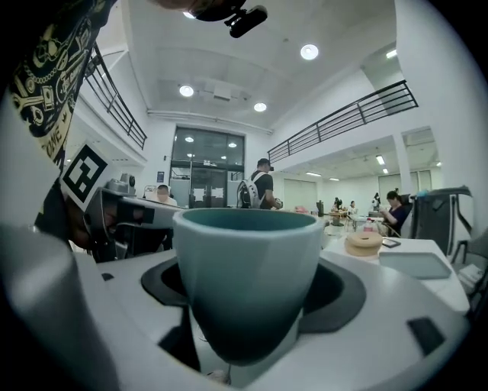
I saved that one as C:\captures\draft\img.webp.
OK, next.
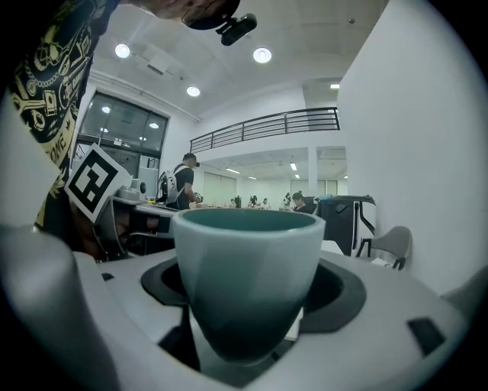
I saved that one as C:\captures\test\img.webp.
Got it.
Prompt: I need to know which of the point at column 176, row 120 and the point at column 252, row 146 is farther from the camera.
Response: point at column 176, row 120

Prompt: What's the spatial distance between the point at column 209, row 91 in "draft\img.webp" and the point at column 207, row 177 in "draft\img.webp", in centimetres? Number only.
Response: 362

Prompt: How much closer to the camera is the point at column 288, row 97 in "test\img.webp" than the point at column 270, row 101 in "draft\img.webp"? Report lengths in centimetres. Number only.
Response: 112

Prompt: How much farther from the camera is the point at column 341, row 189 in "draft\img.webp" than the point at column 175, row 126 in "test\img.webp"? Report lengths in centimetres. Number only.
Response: 145

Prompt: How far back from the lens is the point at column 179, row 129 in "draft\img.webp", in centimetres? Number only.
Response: 462

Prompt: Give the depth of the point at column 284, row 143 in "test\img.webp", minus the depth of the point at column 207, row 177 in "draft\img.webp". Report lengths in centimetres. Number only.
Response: -206

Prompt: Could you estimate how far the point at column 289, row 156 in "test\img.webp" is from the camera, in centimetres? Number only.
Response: 384

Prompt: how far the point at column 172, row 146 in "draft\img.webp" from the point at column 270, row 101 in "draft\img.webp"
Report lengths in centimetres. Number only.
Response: 477

